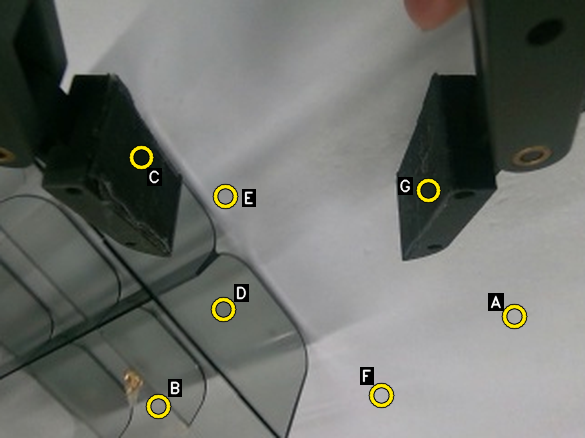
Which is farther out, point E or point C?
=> Point E.
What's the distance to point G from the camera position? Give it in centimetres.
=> 7.8 centimeters.
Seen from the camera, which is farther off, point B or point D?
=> Point B.
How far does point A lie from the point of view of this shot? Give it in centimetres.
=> 13.1 centimeters.
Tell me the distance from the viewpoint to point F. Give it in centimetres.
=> 16.6 centimeters.
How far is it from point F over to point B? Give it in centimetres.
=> 12.2 centimeters.
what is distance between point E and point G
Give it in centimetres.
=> 8.4 centimeters.
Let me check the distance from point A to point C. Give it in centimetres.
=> 12.6 centimeters.
